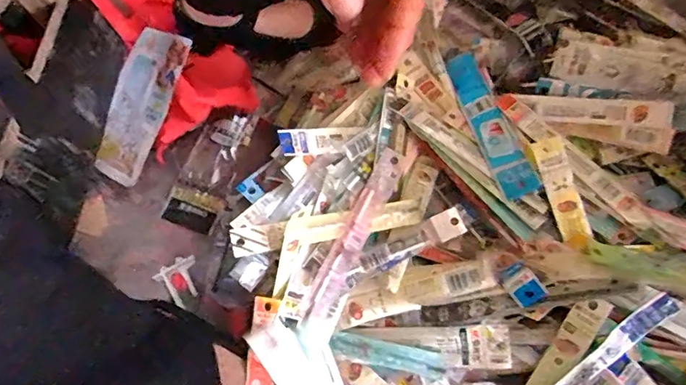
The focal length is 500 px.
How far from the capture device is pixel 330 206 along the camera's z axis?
471mm

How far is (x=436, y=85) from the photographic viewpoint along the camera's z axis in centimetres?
52.1

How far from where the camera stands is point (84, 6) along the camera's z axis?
20.65 inches

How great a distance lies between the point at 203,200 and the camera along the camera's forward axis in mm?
578

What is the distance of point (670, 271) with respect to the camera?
0.439m

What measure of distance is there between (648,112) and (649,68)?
46mm

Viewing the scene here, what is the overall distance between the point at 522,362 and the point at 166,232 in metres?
0.395

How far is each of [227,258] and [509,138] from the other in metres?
0.319

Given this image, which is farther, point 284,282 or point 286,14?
point 286,14

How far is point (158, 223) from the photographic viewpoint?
57.6 cm

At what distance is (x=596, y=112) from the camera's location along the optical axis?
485 millimetres

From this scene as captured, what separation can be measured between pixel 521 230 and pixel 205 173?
1.155 ft

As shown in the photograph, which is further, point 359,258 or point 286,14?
point 286,14

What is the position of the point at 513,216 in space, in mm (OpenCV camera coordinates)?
(154, 21, 450)

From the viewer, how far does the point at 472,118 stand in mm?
495

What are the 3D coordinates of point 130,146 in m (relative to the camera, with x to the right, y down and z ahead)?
(-0.242, -0.053, 0.583)

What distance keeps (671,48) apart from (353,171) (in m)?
0.345

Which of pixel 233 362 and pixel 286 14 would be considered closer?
pixel 233 362

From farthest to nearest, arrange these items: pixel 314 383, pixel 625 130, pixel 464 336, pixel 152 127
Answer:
pixel 152 127, pixel 625 130, pixel 464 336, pixel 314 383

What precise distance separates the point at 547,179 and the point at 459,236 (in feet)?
0.310

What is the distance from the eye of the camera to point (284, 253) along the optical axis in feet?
1.447

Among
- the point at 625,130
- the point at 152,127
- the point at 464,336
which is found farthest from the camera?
the point at 152,127

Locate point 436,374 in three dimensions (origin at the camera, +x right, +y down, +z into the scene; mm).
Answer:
(82, 159, 437)
